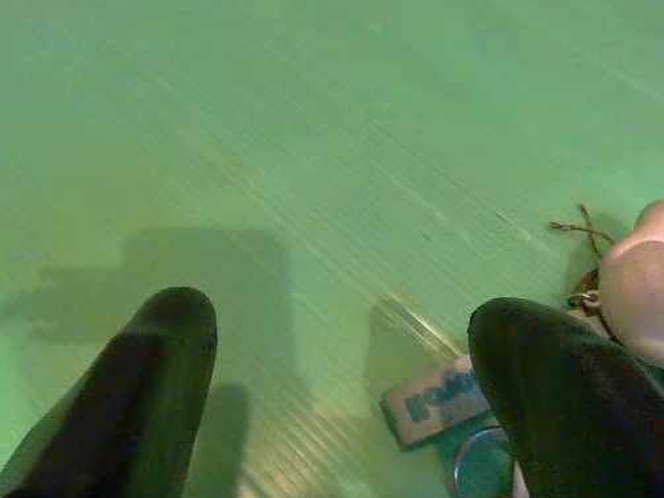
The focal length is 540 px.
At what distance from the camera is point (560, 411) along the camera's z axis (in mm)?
74

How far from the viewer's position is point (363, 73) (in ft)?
0.635

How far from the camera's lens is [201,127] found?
0.178 meters

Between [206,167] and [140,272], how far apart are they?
4.1 centimetres

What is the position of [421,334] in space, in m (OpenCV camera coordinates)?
(0.025, 0.024, 0.147)

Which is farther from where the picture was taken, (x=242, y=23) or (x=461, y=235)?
(x=242, y=23)

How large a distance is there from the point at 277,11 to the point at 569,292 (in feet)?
0.475

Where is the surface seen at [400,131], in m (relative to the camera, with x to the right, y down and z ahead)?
(0.023, -0.039, 0.182)

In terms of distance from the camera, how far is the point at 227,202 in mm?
164

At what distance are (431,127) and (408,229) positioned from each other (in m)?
0.041

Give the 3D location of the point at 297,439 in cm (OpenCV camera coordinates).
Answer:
(-0.8, 4.7, 13.2)

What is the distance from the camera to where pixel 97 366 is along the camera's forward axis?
0.071 meters

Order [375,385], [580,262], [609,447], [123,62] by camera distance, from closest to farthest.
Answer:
[609,447], [375,385], [580,262], [123,62]

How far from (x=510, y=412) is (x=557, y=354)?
0.018 meters

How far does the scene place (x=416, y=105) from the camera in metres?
0.188

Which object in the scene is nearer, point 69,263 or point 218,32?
point 69,263

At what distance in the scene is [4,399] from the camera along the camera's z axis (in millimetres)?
132

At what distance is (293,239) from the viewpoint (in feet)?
0.523

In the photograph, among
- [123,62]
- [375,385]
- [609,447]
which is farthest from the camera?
[123,62]

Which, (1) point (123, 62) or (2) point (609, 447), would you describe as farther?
(1) point (123, 62)

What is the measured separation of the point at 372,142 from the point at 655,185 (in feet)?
0.301

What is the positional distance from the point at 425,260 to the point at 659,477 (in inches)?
4.03

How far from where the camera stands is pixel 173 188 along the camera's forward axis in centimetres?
16.6
